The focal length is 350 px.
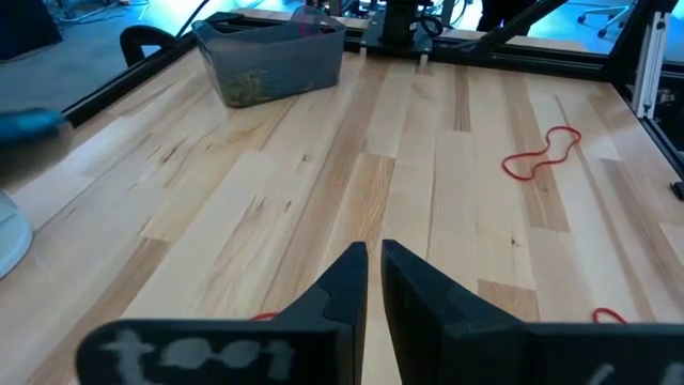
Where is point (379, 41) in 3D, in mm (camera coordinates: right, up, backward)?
(64, 277, -616)

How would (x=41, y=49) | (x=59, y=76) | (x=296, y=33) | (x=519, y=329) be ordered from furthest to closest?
1. (x=41, y=49)
2. (x=59, y=76)
3. (x=296, y=33)
4. (x=519, y=329)

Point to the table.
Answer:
(373,257)

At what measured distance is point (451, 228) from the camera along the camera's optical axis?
1.082 ft

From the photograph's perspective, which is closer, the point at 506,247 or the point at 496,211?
the point at 506,247

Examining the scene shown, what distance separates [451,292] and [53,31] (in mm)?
3727

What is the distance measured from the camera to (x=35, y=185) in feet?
1.179

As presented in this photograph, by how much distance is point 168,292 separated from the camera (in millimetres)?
274

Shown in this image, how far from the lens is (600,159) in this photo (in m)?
0.414

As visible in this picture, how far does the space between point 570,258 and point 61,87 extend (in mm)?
2913

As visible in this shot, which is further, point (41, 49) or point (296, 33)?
point (41, 49)

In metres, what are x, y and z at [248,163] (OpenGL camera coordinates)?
(-0.109, 0.038, -0.394)

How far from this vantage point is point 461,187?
373 millimetres

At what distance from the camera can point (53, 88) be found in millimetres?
2217

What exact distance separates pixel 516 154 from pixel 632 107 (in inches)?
9.76

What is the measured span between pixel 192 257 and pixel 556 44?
2.413 feet

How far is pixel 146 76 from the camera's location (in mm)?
540

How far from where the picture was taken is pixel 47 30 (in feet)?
8.672
